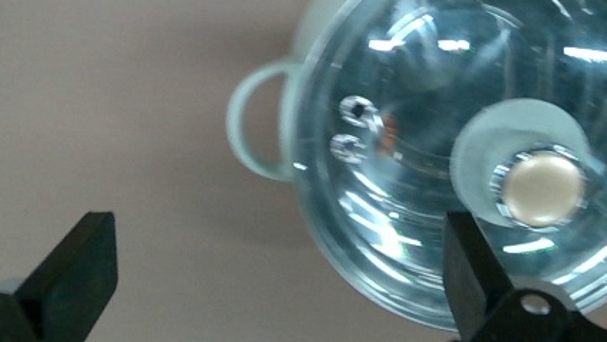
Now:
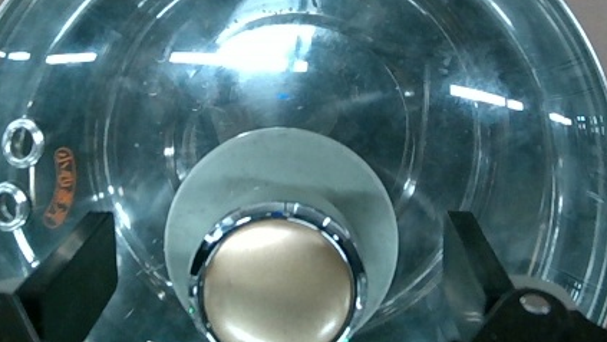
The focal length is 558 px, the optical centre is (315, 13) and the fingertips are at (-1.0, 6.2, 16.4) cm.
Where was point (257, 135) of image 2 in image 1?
[508, 103]
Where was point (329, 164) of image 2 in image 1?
[550, 117]
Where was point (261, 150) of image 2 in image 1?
[513, 112]
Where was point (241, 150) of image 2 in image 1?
[500, 112]
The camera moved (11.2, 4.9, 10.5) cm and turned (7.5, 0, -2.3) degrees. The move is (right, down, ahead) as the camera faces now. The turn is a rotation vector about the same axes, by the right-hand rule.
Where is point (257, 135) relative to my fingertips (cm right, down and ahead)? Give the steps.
In image 1: (508, 103)
Lens distortion: small
Without the rotation = (508, 103) rotated by (-7.5, 0, 2.3) degrees = (509, 188)
Disparity in x = 509 − 257 = 252 px
Pixels from centre = 509 − 315 = 194 px
Depth = (focal length × move right − pixels from centre × move ahead) ÷ disparity = (558 × 11.2 − 194 × 10.5) ÷ 252 = (6249.6 − 2037) ÷ 252 = 4212.6 ÷ 252 = 16.7 cm
Right of the camera = (x − centre x) × depth ÷ focal length = (257 − 315) × 16.7 ÷ 558 = -1.7 cm
Down from the camera = (y − centre y) × depth ÷ focal length = (135 − 13) × 16.7 ÷ 558 = 3.7 cm
From the fingertips = (right, down, depth) − fingertips = (-1.7, 3.7, 16.7) − (-1.0, 6.2, 16.4) = (-0.7, -2.5, 0.3) cm
Would the fingertips close on that exact spot? no
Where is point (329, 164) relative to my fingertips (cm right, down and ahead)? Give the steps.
In image 1: (550, 117)
Lens distortion: small
Without the rotation = (550, 117) rotated by (-7.5, 0, 2.3) degrees = (552, 205)
Disparity in x = 552 − 329 = 223 px
Pixels from centre = 552 − 315 = 237 px
Depth = (focal length × move right − pixels from centre × move ahead) ÷ disparity = (558 × 11.2 − 237 × 10.5) ÷ 223 = (6249.6 − 2488.5) ÷ 223 = 3761.1 ÷ 223 = 16.9 cm
Right of the camera = (x − centre x) × depth ÷ focal length = (329 − 315) × 16.9 ÷ 558 = 0.4 cm
Down from the camera = (y − centre y) × depth ÷ focal length = (164 − 13) × 16.9 ÷ 558 = 4.6 cm
From the fingertips = (right, down, depth) − fingertips = (0.4, 4.6, 16.9) − (-1.0, 6.2, 16.4) = (1.4, -1.6, 0.5) cm
Would the fingertips close on that exact spot? maybe
